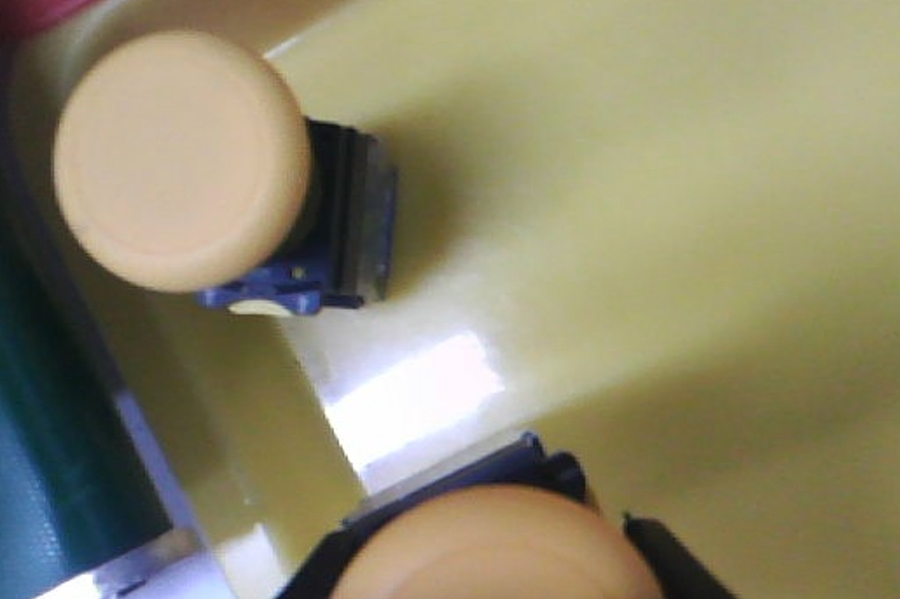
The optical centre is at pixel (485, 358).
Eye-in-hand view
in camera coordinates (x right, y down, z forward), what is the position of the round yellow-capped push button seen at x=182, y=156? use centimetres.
(-4.5, -3.0, 12.8)
